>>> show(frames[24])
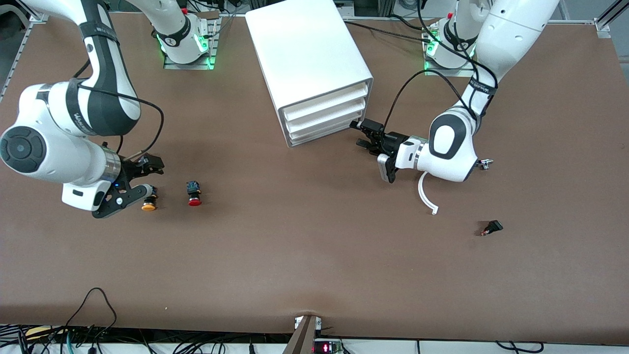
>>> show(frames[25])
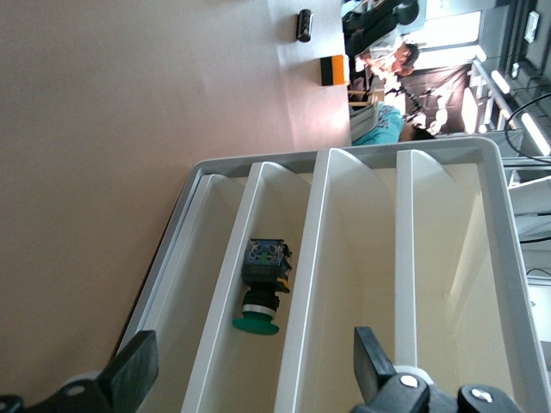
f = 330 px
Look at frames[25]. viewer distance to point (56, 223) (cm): 22.1
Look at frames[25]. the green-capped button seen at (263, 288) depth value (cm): 28.7
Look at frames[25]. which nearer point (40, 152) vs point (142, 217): point (40, 152)
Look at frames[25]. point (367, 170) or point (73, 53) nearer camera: point (73, 53)
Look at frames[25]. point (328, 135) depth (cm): 105.0
